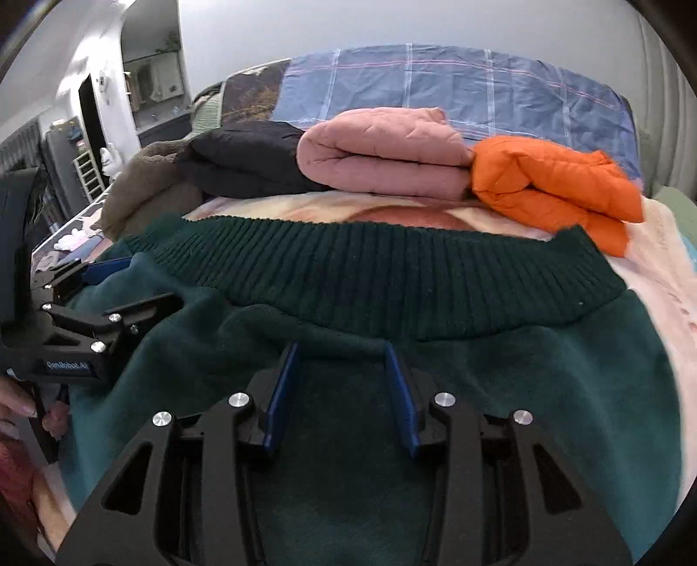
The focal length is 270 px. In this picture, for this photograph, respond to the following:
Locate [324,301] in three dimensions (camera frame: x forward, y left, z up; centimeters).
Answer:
(13.1, 1.0, -0.9)

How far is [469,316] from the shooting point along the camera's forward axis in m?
0.12

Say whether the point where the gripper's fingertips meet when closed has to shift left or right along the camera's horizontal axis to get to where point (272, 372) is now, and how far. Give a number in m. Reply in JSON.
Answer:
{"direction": "left", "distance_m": 0.028}

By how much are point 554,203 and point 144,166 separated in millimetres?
582

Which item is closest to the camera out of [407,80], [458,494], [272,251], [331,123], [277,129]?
[458,494]

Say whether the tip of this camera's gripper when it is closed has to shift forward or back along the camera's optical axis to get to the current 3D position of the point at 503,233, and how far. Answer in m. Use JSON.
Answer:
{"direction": "forward", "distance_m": 0.110}

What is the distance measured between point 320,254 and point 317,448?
10.0cm

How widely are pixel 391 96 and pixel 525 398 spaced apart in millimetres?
1032

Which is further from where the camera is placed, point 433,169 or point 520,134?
point 520,134

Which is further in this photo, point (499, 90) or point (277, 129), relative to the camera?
point (499, 90)

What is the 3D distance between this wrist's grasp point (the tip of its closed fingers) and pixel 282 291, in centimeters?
4.7

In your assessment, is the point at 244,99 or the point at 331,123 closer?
the point at 331,123

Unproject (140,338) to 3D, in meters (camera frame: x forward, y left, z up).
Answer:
(0.113, 0.113, -0.030)

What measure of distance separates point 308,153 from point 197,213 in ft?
0.70

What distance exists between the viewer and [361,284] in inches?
5.33

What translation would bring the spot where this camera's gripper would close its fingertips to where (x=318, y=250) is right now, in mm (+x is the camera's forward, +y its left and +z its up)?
(21, 17, 55)

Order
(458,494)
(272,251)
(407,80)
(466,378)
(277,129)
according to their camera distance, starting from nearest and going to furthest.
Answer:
(458,494) → (466,378) → (272,251) → (277,129) → (407,80)

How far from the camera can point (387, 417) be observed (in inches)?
3.68

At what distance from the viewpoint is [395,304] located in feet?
0.42

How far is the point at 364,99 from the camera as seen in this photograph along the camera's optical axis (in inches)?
32.87

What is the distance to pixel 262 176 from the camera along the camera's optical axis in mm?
343

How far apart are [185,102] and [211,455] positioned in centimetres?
414.3

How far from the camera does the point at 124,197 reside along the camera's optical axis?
346 mm

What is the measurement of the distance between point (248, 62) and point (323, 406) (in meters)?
1.65

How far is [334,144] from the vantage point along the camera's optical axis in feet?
0.97

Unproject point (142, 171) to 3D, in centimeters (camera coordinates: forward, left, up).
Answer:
(32.6, 34.5, 18.9)

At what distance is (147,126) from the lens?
213.8cm
